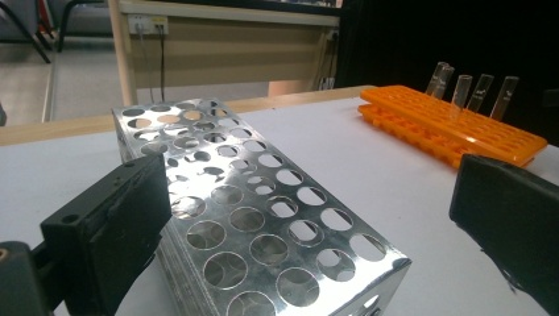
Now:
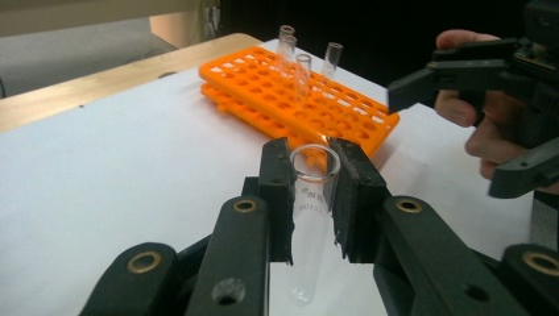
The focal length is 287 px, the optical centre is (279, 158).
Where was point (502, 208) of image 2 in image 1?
out of view
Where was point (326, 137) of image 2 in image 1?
[479, 142]
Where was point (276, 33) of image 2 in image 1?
hidden
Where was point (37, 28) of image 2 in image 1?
[198, 81]
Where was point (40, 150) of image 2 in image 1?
[256, 126]
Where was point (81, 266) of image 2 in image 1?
hidden
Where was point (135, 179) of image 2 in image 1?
[321, 152]
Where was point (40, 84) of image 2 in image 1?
hidden
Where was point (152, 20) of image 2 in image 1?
[270, 85]
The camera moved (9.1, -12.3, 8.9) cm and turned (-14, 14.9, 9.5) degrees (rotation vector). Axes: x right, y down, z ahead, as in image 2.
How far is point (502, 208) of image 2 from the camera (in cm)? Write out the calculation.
Match in image 1: out of view, so can't triangulate
Depth by eye ~ 33.0 cm
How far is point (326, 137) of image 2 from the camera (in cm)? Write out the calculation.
Match in image 1: (479, 142)
Lens distortion: small
Without the rotation = (479, 142) rotated by (14, -14.9, -9.5) degrees = (380, 51)
Parallax in y = 51 - 137 = -86 px
Pixels from centre = 51 - 158 = -107 px
Depth = (focal length * move down - pixels from centre * move ahead) / parallax = (287 * (-12.3) - (-107) * 8.9) / (-86) = (-3530.1 - (-952.3)) / (-86) = -2577.8 / (-86) = 30.0 cm
